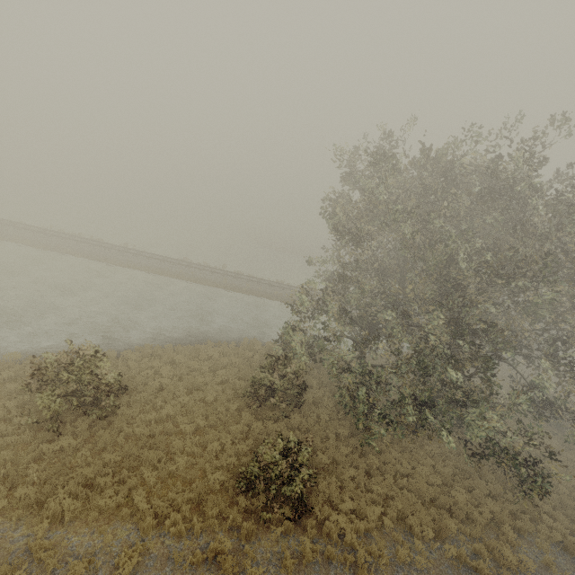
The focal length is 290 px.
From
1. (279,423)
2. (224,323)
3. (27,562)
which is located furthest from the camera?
(224,323)

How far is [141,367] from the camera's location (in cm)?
1527

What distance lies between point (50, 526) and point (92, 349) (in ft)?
18.3

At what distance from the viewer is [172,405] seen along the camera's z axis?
13.7 m

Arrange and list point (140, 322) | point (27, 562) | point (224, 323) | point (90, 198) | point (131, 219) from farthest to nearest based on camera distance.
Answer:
point (90, 198)
point (131, 219)
point (224, 323)
point (140, 322)
point (27, 562)

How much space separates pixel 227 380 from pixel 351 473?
8108 millimetres

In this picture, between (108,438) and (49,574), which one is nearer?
(49,574)

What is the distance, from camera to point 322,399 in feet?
57.1

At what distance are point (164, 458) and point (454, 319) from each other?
1255 cm

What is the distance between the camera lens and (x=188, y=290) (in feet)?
94.9

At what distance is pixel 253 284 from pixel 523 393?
26.6 m

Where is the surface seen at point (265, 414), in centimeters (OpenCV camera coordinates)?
(-112, 649, 1468)

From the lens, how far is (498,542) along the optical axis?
462 inches

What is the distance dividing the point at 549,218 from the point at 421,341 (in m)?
6.16

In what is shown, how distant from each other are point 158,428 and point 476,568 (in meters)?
13.0

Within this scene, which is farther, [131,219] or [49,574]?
[131,219]

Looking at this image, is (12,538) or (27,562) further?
(12,538)

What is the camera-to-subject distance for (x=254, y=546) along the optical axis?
9.19m

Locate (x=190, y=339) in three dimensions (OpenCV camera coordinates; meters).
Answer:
(-6.81, 3.64, 20.27)

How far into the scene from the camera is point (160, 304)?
2438 centimetres

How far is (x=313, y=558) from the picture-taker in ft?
29.7

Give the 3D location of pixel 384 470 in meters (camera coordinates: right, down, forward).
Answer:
(4.69, 8.80, 13.84)
